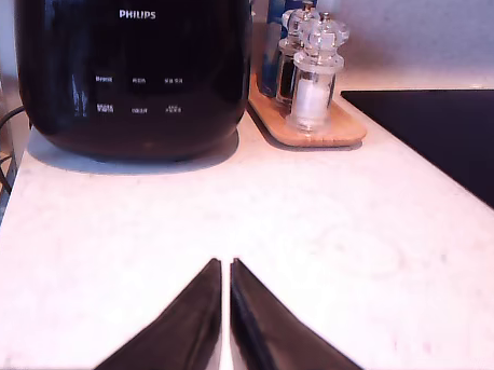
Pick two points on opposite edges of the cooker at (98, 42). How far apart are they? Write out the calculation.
True size ≈ 21.7 cm
Endpoints: (15, 42), (250, 42)
Size in the image = 250 − 15 = 235 px
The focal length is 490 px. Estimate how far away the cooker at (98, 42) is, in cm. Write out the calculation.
Distance from the camera = focal length × true size ÷ size in the image = 490 × 21.7 ÷ 235 = 45.2 cm
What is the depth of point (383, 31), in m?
0.726
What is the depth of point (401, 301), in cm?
34.3
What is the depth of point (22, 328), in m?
0.305
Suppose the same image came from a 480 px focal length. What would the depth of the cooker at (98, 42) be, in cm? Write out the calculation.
Distance from the camera = focal length × true size ÷ size in the image = 480 × 21.7 ÷ 235 = 44.3 cm
